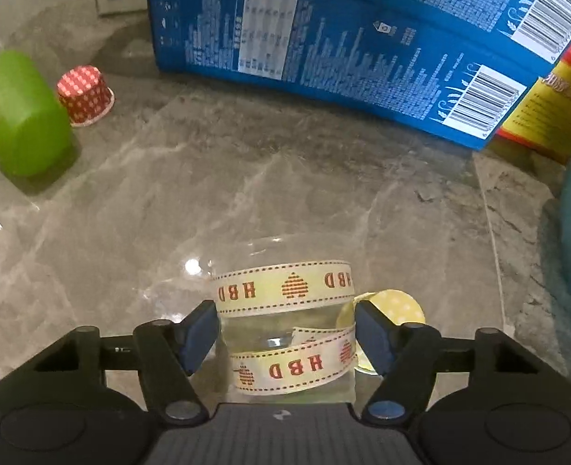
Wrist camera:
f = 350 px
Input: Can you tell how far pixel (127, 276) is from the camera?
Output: It's 18.7 cm away.
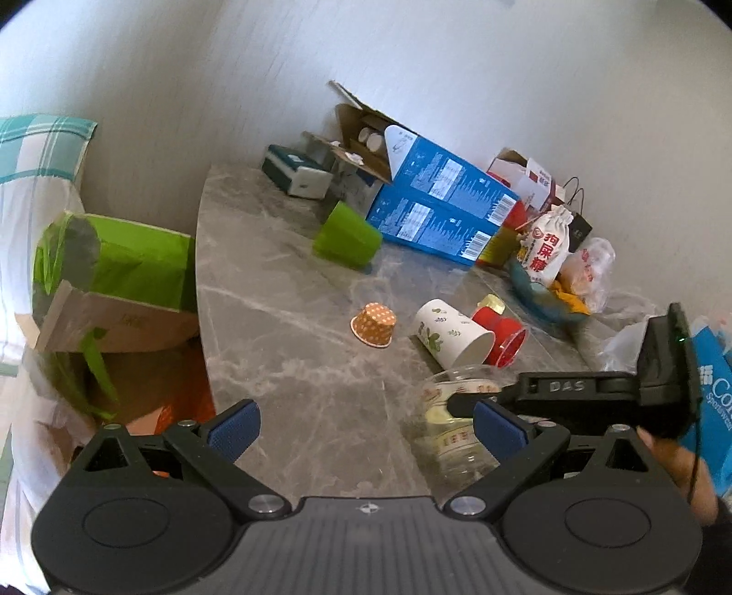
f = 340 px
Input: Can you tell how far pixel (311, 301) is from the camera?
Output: It's 37.9 cm away.
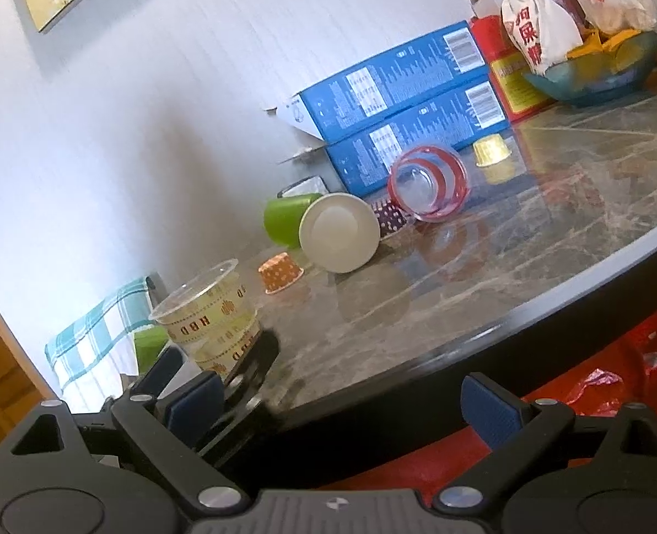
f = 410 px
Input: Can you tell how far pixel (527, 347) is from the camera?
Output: It's 17.2 cm away.
